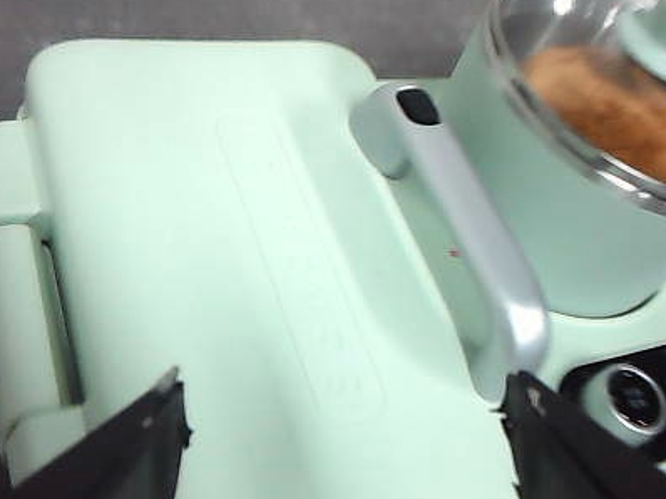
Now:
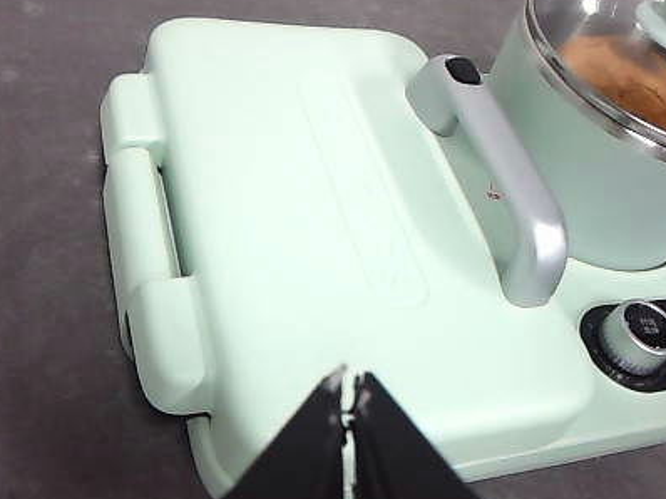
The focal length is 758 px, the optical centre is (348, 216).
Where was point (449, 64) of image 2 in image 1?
[401, 98]
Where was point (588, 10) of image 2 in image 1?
[559, 11]
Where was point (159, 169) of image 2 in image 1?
[46, 245]
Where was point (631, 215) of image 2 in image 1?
[611, 264]
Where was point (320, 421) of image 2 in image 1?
on the gripper
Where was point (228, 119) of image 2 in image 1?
[130, 179]
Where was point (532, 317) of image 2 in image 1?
hidden
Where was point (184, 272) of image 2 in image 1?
[79, 394]
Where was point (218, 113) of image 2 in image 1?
[117, 171]
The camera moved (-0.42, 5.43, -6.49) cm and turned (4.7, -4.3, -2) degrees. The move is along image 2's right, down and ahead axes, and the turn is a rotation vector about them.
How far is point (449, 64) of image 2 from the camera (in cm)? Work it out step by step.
Same point in image 1: (401, 98)
Lens distortion: small
With the camera's turn undone = (401, 98) rotated by (-4.7, 4.3, 2) degrees = (461, 163)
Parallax in y = 163 - 64 = 99 px
Pixels from centre = 163 - 216 = -53 px
Depth = (focal length · move down - pixels from centre · move ahead) / parallax = (758 · 5.43 - (-53) · (-6.49)) / 99 = (4115.94 - 343.97) / 99 = 3771.97 / 99 = 38.1 cm
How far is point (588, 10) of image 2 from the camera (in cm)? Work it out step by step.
Same point in image 1: (559, 11)
Lens distortion: small
With the camera's turn undone = (559, 11) rotated by (-4.7, 4.3, 2) degrees = (623, 81)
Parallax in y = 81 - 10 = 71 px
Pixels from centre = 81 - 216 = -135 px
Depth = (focal length · move down - pixels from centre · move ahead) / parallax = (758 · 5.43 - (-135) · (-6.49)) / 71 = (4115.94 - 876.15) / 71 = 3239.79 / 71 = 45.6 cm
